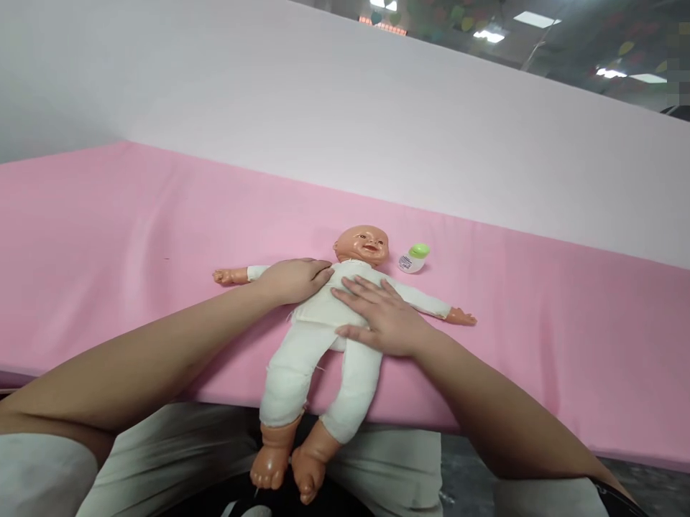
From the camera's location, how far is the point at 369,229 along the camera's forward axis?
1.507ft

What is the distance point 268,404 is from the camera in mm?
255

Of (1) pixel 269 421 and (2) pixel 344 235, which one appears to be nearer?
(1) pixel 269 421

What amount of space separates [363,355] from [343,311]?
0.086 m

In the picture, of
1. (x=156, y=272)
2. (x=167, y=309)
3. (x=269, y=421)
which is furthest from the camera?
(x=156, y=272)

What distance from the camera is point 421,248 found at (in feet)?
1.580

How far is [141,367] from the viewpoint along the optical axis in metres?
0.251

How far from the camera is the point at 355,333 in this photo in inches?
12.00

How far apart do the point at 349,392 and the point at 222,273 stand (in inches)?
12.64

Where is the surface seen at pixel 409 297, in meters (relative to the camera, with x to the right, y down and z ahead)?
(0.131, 0.104, 0.441)

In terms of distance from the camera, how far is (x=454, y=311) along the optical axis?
441mm

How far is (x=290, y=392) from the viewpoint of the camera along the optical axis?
257 millimetres

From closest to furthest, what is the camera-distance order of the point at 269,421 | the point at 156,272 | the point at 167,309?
the point at 269,421 < the point at 167,309 < the point at 156,272

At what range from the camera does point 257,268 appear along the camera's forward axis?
421mm

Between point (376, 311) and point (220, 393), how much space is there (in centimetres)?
24.2

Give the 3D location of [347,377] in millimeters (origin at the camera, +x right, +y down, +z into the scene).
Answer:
(4, 202, 289)

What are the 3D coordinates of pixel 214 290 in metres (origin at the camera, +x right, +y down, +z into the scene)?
(-0.229, 0.075, 0.412)

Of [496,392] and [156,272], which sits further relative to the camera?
[156,272]

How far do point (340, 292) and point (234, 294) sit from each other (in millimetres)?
153

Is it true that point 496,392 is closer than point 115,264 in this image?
Yes

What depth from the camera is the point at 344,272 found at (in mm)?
419

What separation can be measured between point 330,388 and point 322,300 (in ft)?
0.521

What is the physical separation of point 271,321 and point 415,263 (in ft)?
1.096
